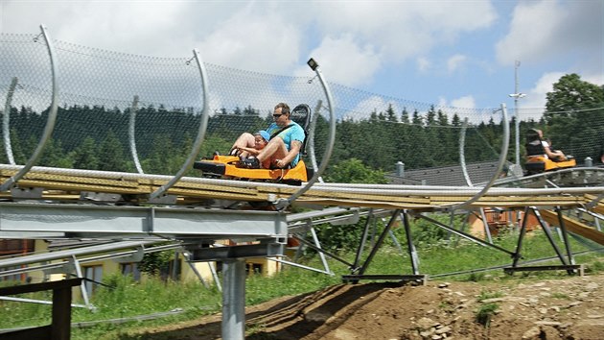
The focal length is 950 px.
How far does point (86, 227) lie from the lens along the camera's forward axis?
9.15 m

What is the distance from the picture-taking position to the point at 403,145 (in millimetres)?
13609

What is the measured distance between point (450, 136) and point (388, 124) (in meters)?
1.21

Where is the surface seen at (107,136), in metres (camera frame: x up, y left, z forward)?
(0.33, 1.91, 9.38)

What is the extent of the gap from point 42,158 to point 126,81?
3.82ft

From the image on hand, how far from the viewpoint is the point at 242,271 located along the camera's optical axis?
39.4ft

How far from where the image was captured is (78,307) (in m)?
17.9

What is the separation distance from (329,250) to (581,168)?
10.5m

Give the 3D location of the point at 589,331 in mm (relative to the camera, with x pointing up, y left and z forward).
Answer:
(-1857, -3301, 10930)

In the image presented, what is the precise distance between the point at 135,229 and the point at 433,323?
4.52 metres

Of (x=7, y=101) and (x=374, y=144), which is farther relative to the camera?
(x=374, y=144)

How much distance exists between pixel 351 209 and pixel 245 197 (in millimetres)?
4715

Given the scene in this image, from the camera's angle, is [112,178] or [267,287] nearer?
[112,178]

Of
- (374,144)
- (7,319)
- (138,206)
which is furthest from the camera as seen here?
(7,319)

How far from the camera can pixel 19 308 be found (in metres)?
18.7

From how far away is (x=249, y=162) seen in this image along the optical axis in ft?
35.9

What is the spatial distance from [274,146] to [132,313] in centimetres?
778

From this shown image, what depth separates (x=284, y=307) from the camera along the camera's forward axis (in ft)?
49.0

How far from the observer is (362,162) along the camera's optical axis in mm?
13562

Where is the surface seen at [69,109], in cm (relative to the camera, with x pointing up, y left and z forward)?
(56, 214, 874)

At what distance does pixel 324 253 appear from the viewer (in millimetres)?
14375

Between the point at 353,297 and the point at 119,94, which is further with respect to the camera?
the point at 353,297

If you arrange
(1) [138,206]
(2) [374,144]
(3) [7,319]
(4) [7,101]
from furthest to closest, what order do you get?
(3) [7,319], (2) [374,144], (1) [138,206], (4) [7,101]
